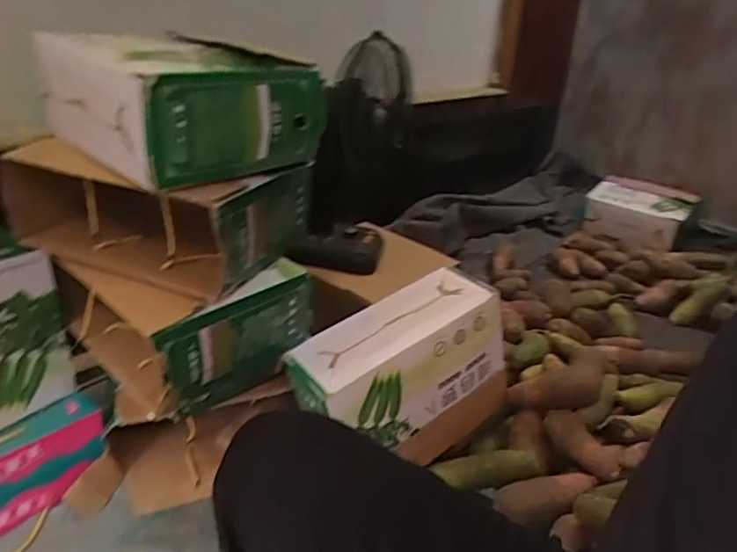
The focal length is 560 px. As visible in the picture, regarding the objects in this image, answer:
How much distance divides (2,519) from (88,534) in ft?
0.48

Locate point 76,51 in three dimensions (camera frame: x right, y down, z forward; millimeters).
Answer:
(-388, -298, 744)

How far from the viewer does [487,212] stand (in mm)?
2071

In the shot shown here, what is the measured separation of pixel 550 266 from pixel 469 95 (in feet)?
2.22

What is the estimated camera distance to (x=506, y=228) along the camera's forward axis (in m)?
2.13

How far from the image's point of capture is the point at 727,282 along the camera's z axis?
1670 mm

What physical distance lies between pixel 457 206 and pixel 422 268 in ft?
1.59

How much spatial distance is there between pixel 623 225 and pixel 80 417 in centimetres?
196.3

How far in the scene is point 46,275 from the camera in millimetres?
865

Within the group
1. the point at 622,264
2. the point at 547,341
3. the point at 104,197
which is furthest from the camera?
the point at 622,264

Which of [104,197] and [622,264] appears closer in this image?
[104,197]

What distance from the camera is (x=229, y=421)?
41.96 inches

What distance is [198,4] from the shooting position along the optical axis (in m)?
1.18

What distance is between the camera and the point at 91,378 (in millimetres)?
1089

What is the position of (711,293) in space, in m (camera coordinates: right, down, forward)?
(0.993, 0.050, 1.624)

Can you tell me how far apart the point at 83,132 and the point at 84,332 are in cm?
32.1

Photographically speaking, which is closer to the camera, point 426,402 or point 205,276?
point 205,276

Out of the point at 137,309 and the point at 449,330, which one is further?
the point at 449,330

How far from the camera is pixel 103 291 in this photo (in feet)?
2.55

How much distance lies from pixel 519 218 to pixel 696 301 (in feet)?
2.45

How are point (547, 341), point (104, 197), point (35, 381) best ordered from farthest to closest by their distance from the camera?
1. point (547, 341)
2. point (35, 381)
3. point (104, 197)

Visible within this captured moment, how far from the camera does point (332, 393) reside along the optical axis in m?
0.82

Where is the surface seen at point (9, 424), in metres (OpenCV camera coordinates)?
(-0.562, 0.232, 0.876)
